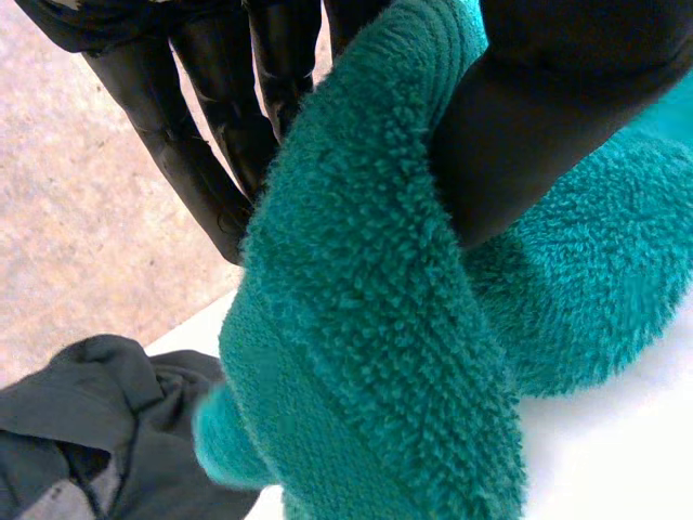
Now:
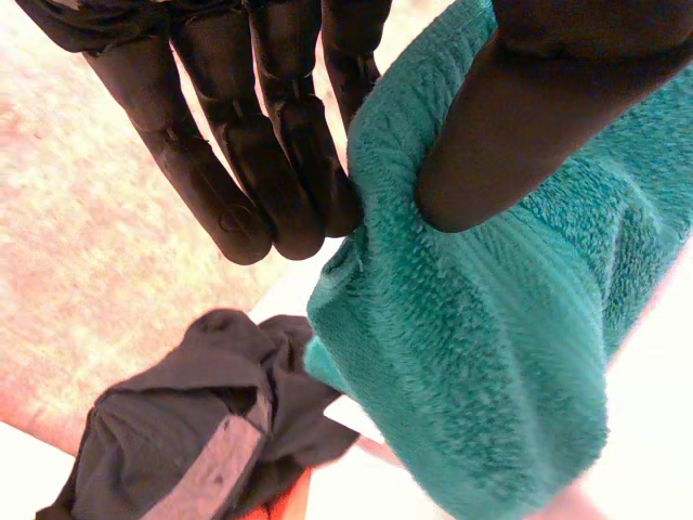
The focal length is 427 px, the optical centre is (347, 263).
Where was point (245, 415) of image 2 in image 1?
[88, 481]
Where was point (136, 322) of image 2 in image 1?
[34, 313]
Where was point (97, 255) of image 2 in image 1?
[8, 229]
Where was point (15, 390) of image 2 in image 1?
out of view
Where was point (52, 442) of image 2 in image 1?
out of view
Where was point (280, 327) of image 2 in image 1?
[181, 369]
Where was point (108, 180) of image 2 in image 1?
[44, 151]
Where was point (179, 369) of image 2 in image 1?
[24, 406]
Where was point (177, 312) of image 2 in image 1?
[86, 312]
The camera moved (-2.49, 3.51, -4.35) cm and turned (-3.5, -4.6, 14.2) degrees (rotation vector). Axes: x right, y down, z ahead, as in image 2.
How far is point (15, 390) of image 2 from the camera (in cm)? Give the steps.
In image 1: out of view, so can't triangulate
Depth by eye ~ 57.2 cm
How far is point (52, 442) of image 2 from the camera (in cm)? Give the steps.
In image 1: out of view, so can't triangulate
Depth by eye ~ 60.8 cm
